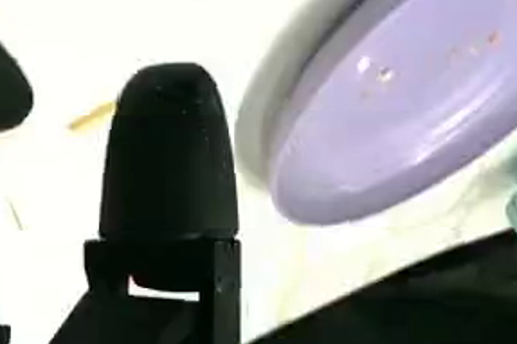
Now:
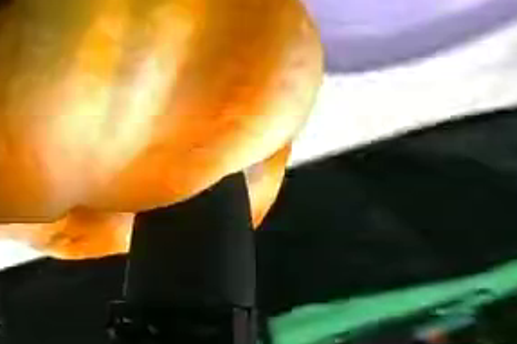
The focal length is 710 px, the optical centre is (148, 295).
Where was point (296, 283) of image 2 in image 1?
out of view
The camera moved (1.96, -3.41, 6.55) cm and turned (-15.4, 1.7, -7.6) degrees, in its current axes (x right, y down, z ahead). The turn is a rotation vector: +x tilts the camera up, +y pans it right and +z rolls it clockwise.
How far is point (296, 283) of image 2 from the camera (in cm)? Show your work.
In image 1: out of view, so can't triangulate
Estimated depth ≈ 86.1 cm
